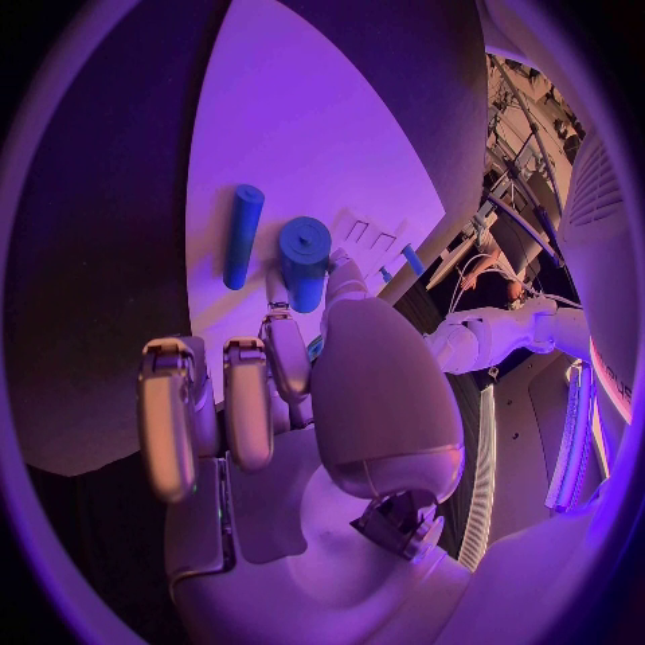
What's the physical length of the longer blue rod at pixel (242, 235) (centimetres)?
4.8 centimetres.
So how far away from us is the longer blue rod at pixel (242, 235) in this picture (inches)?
3.1 inches.
